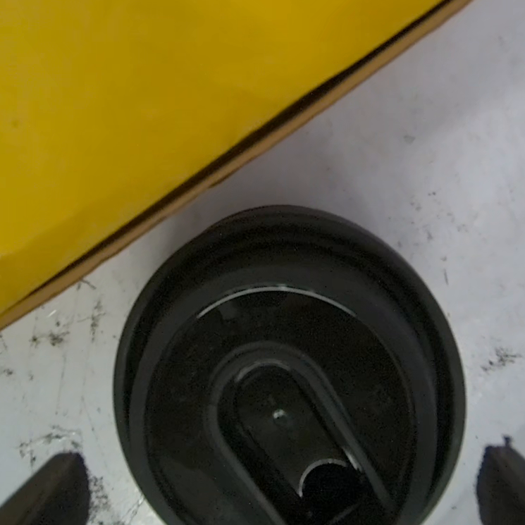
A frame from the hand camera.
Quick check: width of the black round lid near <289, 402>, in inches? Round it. ~3 inches
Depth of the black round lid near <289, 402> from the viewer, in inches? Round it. ~4 inches
